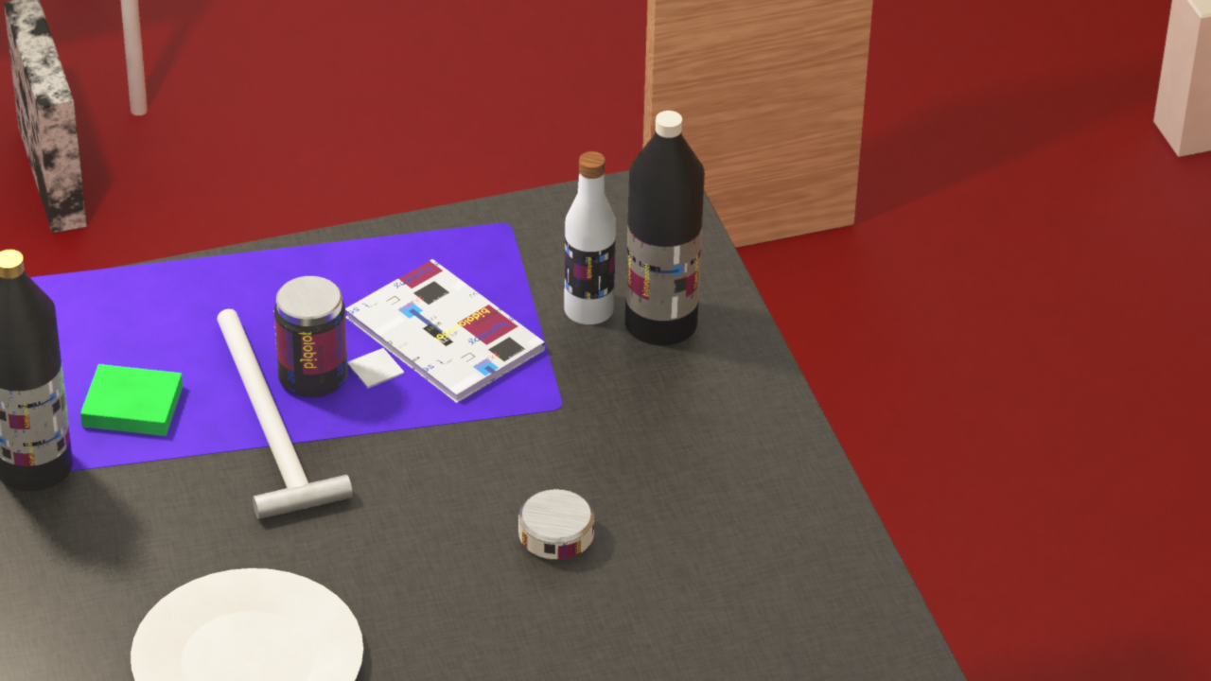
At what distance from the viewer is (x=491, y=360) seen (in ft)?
13.739

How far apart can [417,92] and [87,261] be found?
0.688m

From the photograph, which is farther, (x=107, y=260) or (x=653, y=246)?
(x=107, y=260)

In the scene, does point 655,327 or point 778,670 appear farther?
point 655,327

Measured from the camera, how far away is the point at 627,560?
3965mm

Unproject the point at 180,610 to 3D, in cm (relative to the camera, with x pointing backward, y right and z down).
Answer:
(-387.7, -46.7, 29.7)

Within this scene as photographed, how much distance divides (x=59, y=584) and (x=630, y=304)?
771 millimetres

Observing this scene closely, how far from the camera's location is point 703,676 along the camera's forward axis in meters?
3.834

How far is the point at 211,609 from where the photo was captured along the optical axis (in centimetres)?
388.6

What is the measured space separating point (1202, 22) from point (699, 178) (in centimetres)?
189.6

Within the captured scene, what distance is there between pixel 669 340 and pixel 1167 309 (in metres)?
1.643

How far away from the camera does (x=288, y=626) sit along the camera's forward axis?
387.3cm

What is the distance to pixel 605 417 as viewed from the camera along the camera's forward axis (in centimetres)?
414.0

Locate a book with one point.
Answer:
(445, 330)

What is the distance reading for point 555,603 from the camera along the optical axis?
154.02 inches

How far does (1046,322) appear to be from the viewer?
5625 millimetres

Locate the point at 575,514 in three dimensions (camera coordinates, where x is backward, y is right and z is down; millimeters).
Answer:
(-3969, -33, 195)

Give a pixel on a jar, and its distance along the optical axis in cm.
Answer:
(310, 337), 408.4 cm

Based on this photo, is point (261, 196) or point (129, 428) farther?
point (261, 196)
